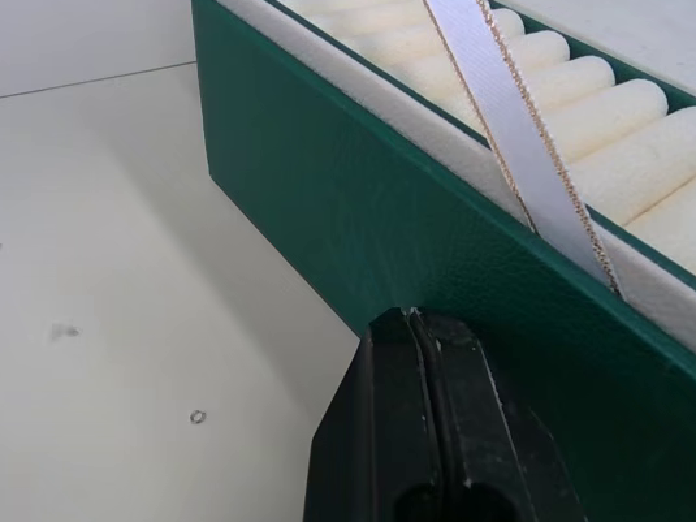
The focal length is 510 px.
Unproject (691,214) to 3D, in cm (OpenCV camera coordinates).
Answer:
(7.0, -1.0, 10.1)

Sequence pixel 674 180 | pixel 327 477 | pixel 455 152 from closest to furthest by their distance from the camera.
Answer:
pixel 327 477, pixel 455 152, pixel 674 180

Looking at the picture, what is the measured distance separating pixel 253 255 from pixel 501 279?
0.089 metres

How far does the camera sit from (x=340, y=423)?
0.066 meters

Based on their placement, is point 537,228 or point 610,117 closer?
point 537,228

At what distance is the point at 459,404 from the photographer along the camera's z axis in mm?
63

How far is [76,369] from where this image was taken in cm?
12.1

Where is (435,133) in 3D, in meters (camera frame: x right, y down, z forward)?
(0.015, -0.022, 0.090)

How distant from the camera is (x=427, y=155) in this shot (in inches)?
3.61

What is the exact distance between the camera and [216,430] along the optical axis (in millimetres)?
113

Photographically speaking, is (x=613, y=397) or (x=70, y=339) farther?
(x=70, y=339)

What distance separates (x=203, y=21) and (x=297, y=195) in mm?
54

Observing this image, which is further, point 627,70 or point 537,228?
point 627,70

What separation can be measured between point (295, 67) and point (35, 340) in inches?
3.52

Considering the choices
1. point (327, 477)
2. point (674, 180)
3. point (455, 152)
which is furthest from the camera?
point (674, 180)

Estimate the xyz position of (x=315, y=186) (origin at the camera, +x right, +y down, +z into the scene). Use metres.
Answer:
(-0.007, -0.017, 0.117)

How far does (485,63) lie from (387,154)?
2.7cm

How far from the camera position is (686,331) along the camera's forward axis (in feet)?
0.214

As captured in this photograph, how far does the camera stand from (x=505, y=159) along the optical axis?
75 millimetres

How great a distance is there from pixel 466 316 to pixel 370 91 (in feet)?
0.154

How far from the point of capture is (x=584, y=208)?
72mm

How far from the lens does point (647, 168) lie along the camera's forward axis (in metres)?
0.112

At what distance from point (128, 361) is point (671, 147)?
0.137m
